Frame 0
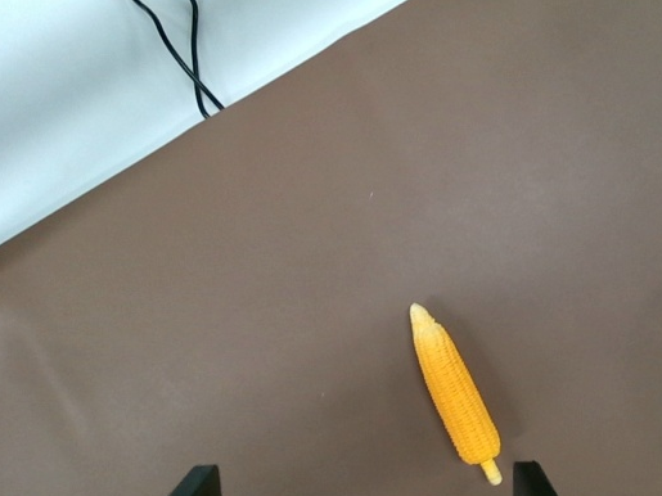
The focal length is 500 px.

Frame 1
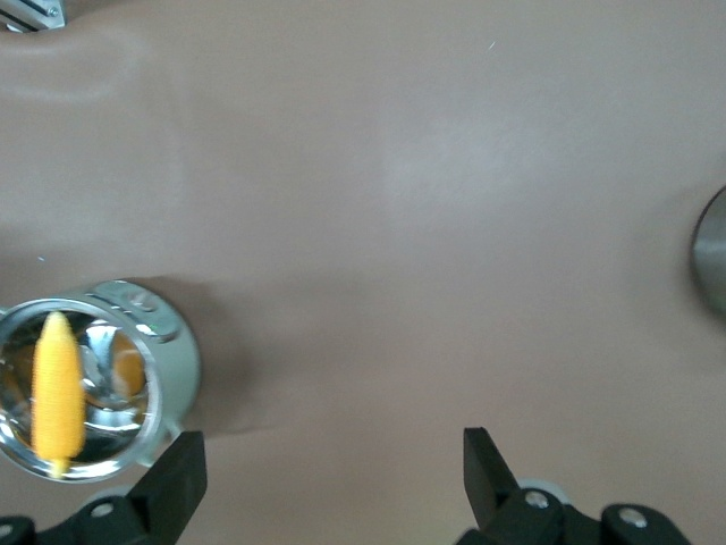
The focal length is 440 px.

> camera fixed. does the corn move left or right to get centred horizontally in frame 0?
left
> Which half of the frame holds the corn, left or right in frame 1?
left
